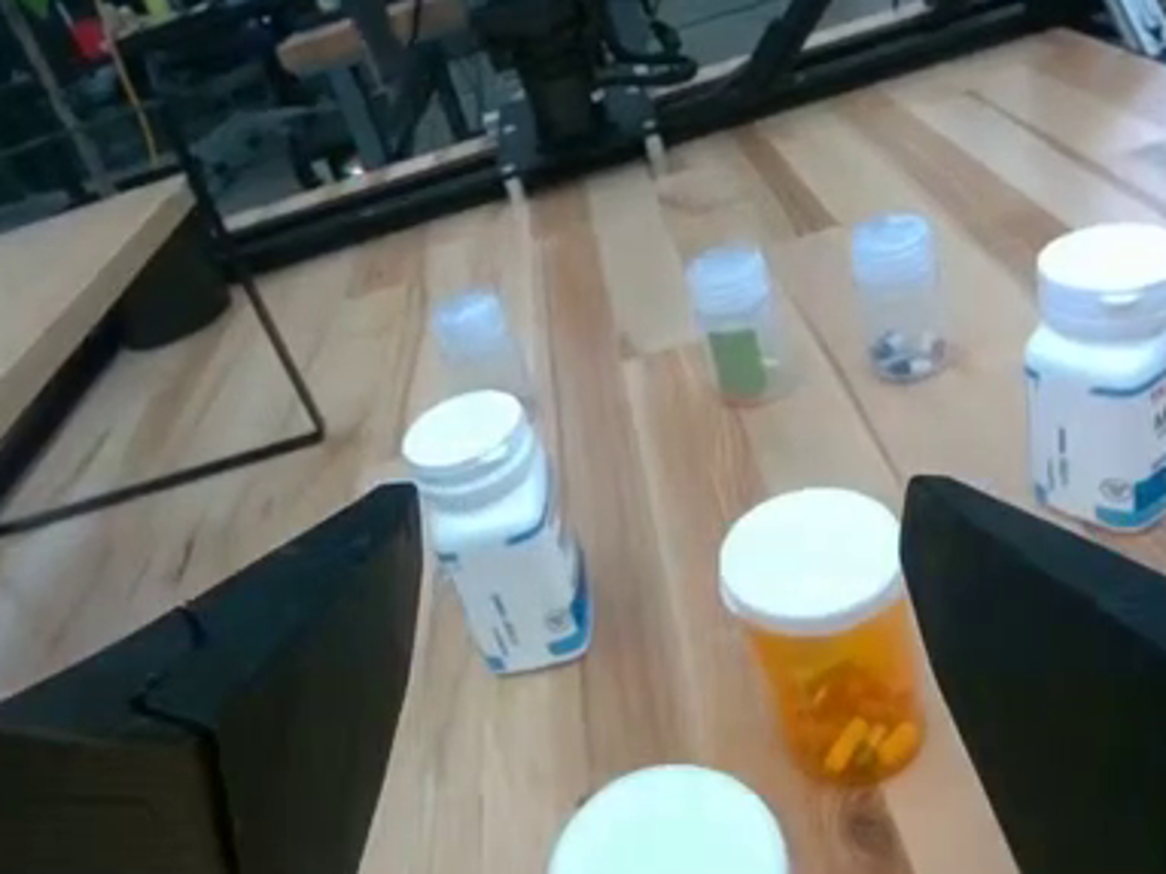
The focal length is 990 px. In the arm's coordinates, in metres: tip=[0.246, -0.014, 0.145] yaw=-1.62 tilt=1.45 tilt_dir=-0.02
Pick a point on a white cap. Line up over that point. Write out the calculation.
White cap: at (671, 829)
Going straight down, the gripper lands: below the picture
Offset right in the picture ≈ -0.018 m
Offset up in the picture ≈ 0.034 m
Picture right, in the arm's axes = (cos(yaw), sin(yaw)) = (cos(-1.62), sin(-1.62)) = (-0.049, -0.999)
Picture up, in the arm's axes = (-sin(yaw), cos(yaw)) = (0.999, -0.049)
Move = offset right × picture right + offset up × picture up = -0.018 × (-0.049, -0.999) + 0.034 × (0.999, -0.049) = (0.035, 0.016) m
New position = tip + move = (0.246, -0.014) + (0.035, 0.016) = (0.281, 0.002) m
Length of the move = √(0.035² + 0.016²) = 0.038 m
Lined up before the move (within 0.02 m)? 0.038 ≥ 0.02, so no
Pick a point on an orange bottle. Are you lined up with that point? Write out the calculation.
Orange bottle: at (814, 577)
Going straight down, the gripper lands: below the picture
Offset right in the picture ≈ 0.022 m
Offset up in the picture ≈ 0.090 m
Picture right, in the arm's axes = (cos(yaw), sin(yaw)) = (cos(-1.62), sin(-1.62)) = (-0.049, -0.999)
Picture up, in the arm's axes = (-sin(yaw), cos(yaw)) = (0.999, -0.049)
Move = offset right × picture right + offset up × picture up = 0.022 × (-0.049, -0.999) + 0.090 × (0.999, -0.049) = (0.089, -0.026) m
New position = tip + move = (0.246, -0.014) + (0.089, -0.026) = (0.335, -0.040) m
Length of the move = √(0.089² + (-0.026)²) = 0.093 m
Lined up (within 0.02 m)? 0.093 ≥ 0.02, so no
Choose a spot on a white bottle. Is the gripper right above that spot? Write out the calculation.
White bottle: at (1118, 345)
Going straight down, the gripper lands: below the picture
Offset right in the picture ≈ 0.120 m
Offset up in the picture ≈ 0.152 m
Picture right, in the arm's axes = (cos(yaw), sin(yaw)) = (cos(-1.62), sin(-1.62)) = (-0.049, -0.999)
Picture up, in the arm's axes = (-sin(yaw), cos(yaw)) = (0.999, -0.049)
Move = offset right × picture right + offset up × picture up = 0.120 × (-0.049, -0.999) + 0.152 × (0.999, -0.049) = (0.146, -0.127) m
New position = tip + move = (0.246, -0.014) + (0.146, -0.127) = (0.392, -0.141) m
Length of the move = √(0.146² + (-0.127)²) = 0.194 m
Lined up (within 0.02 m)? 0.194 ≥ 0.02, so no
